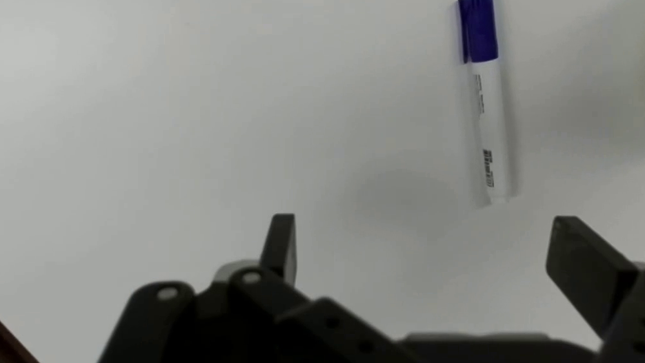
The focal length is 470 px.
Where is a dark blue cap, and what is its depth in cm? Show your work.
Position in the image: (476, 4)
Edges: (462, 29), (495, 26)
Apparent size = √((495 − 462)² + (29 − 26)²) = 33 px
Real size ≈ 1.8 cm
Depth = focal length × real size ÷ apparent size = 470 × 1.8 ÷ 33 = 25.6 cm
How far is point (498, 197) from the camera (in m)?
0.312
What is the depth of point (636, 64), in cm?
28.6
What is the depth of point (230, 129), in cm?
32.0
